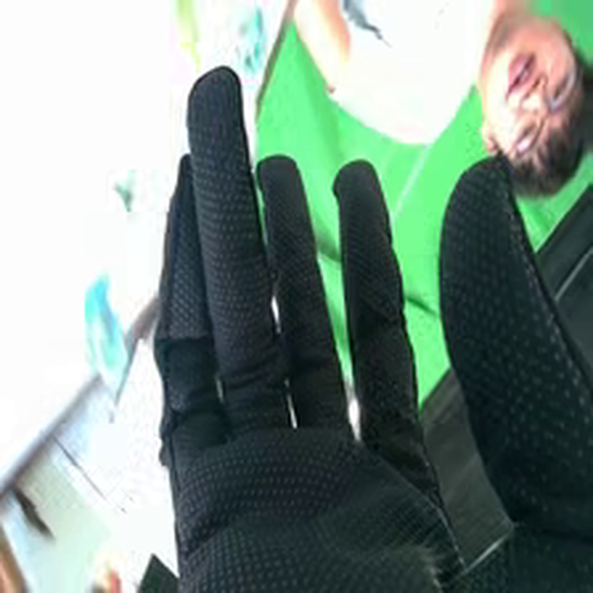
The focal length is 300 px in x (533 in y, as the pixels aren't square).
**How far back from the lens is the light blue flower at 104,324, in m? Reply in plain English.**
The light blue flower at 104,324 lies at roughly 0.199 meters from the camera.

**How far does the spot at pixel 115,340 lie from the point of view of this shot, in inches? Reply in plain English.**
Along the camera's viewing axis, the spot at pixel 115,340 is 8.2 inches out.

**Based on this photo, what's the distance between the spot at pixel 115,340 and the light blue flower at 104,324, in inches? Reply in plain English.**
A straight line from the spot at pixel 115,340 to the light blue flower at 104,324 would be 0.4 inches long.

